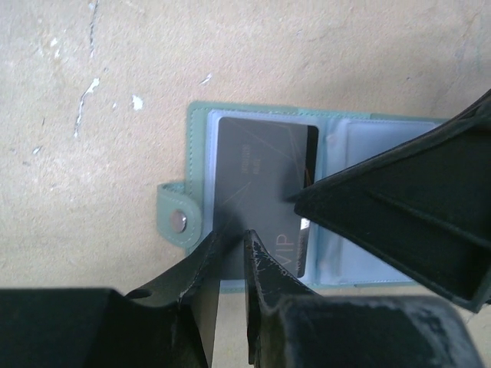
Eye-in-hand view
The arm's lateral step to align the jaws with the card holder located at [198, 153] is 1.8 cm left.
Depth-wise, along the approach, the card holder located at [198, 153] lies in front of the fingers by 3.7 cm.
